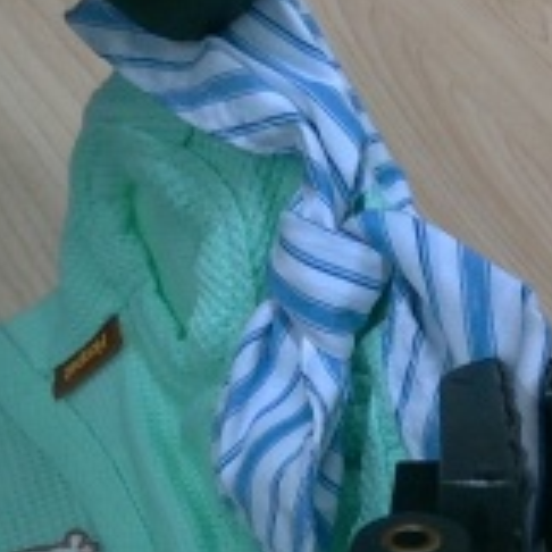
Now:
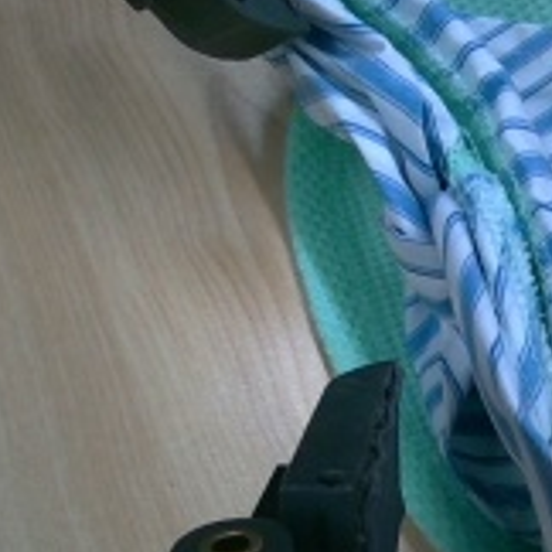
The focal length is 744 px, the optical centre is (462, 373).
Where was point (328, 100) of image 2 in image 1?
moved
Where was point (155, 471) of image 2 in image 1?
out of view
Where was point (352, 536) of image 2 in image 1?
on the gripper
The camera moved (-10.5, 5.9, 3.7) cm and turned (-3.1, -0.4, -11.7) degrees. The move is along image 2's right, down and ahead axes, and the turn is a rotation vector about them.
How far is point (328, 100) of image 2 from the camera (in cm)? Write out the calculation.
Match in image 1: it moved, so can't triangulate
Depth by eye ≈ 13.5 cm
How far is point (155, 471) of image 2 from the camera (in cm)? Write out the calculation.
Match in image 1: out of view, so can't triangulate
Depth by eye ≈ 13.8 cm
